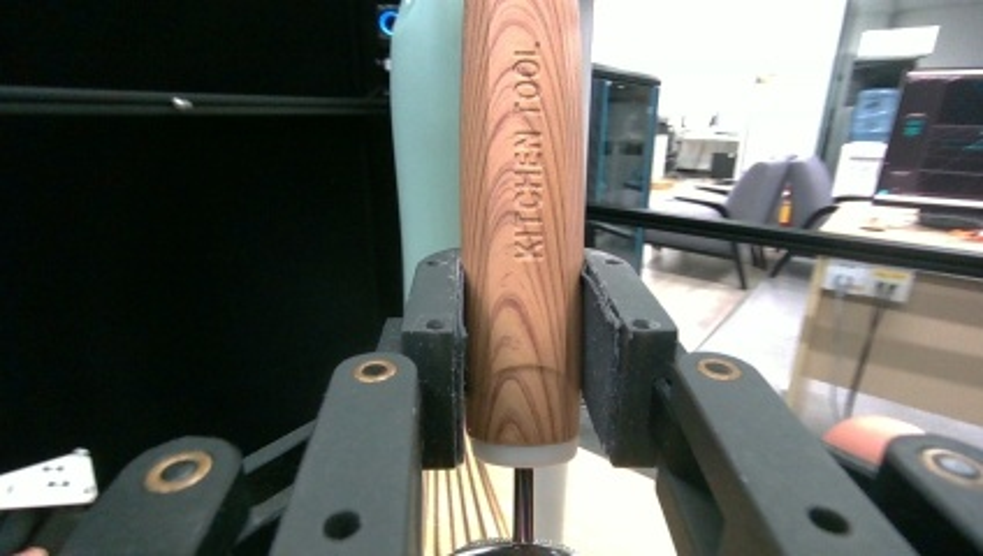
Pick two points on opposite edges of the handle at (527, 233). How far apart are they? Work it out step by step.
True span ≈ 2.3 cm
Endpoints: (462, 233), (583, 233)
Apparent span = 583 - 462 = 121 px
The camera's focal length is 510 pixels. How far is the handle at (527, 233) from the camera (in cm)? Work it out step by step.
Depth = focal length × true span / apparent span = 510 × 2.3 / 121 = 9.7 cm
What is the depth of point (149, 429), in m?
1.078
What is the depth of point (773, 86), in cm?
408.6
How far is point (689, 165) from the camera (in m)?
4.698
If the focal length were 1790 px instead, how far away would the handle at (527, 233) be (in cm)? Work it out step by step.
Depth = focal length × true span / apparent span = 1790 × 2.3 / 121 = 34.0 cm
